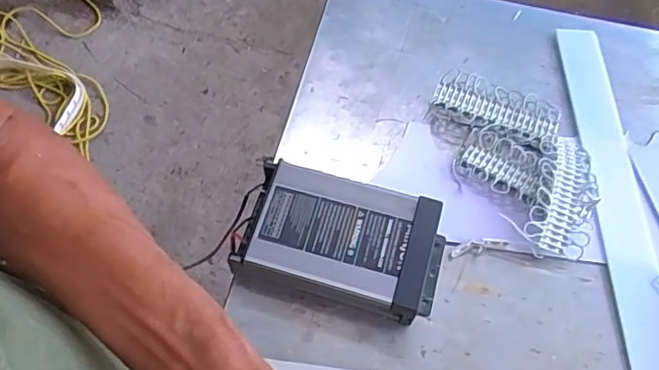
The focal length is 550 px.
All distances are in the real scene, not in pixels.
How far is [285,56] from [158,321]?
1411 mm

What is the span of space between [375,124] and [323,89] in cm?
7.5

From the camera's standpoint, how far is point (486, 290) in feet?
1.755

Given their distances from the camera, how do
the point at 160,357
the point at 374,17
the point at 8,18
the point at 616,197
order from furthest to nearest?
the point at 8,18 > the point at 374,17 > the point at 616,197 > the point at 160,357

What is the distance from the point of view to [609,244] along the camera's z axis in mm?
559

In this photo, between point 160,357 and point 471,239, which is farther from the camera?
point 471,239

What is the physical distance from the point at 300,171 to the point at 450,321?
20.1cm

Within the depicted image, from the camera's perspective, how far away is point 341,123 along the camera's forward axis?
624mm

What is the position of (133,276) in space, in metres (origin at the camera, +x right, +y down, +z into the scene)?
(-0.111, 0.052, 0.309)

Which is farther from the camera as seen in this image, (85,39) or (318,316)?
(85,39)

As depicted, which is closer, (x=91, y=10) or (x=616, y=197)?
(x=616, y=197)

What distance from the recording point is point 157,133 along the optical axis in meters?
1.488

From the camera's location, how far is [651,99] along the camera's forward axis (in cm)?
67.7

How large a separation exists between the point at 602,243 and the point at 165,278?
1.441ft

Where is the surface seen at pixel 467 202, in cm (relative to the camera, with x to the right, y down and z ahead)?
(14.3, 1.9, 57.5)

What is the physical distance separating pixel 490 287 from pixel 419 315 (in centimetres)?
7.6

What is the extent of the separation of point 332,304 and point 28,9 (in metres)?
1.500

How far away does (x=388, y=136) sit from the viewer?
613 millimetres

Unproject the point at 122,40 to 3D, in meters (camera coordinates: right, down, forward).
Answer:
(-0.611, -0.426, 1.625)

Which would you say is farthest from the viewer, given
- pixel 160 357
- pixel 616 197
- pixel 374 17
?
pixel 374 17

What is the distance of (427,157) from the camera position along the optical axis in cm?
60.0

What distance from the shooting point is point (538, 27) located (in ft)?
2.334

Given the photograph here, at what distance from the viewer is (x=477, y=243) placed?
0.553 m
